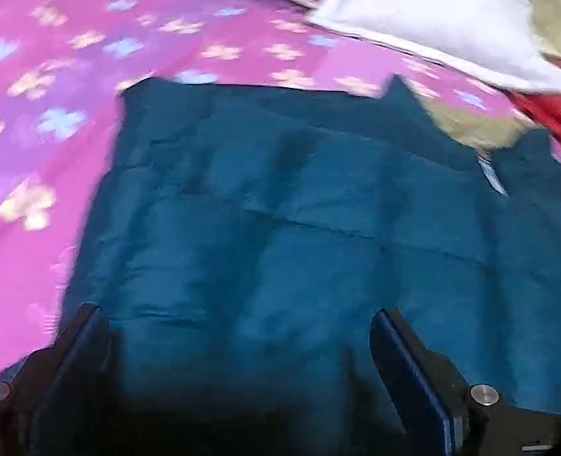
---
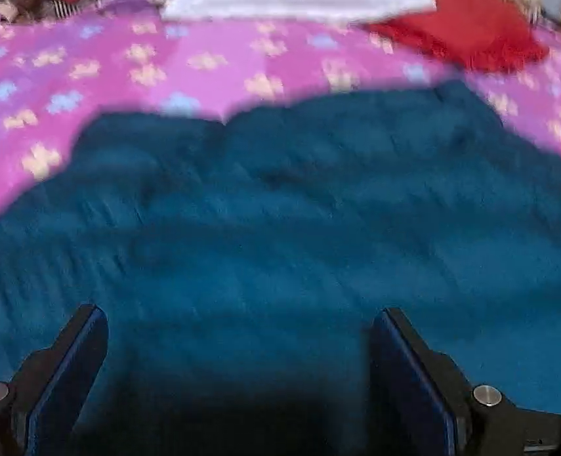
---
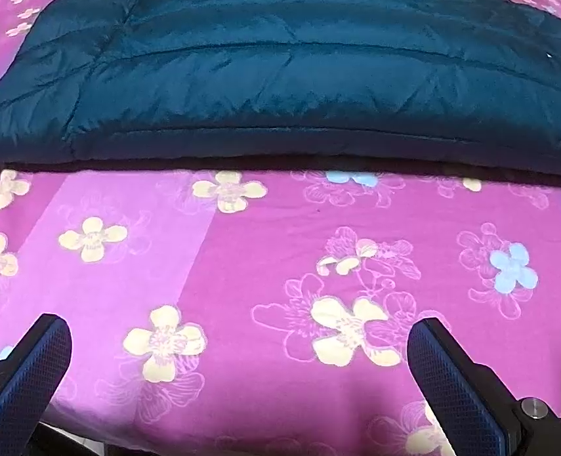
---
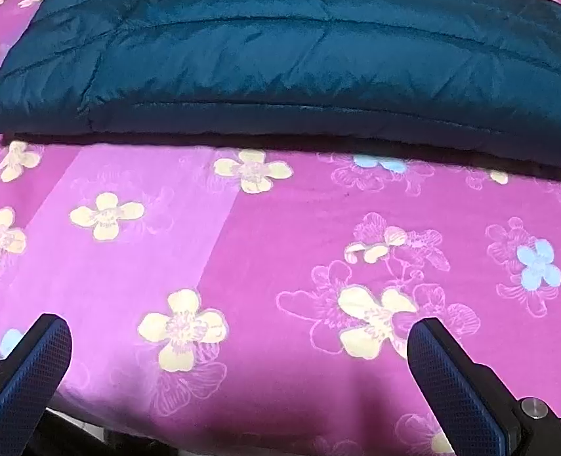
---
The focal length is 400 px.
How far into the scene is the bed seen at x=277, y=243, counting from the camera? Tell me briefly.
Close to 212 mm.

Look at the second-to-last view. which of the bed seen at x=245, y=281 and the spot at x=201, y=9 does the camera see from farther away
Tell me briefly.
The spot at x=201, y=9 is deeper.

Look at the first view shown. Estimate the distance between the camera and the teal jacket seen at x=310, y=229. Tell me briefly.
186 mm.

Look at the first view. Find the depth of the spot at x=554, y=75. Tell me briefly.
Close to 483 mm.

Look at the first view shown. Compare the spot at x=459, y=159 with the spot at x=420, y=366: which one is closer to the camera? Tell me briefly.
The spot at x=420, y=366, by the look of it.

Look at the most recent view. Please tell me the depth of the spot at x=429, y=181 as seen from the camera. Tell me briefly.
The depth is 246 mm.

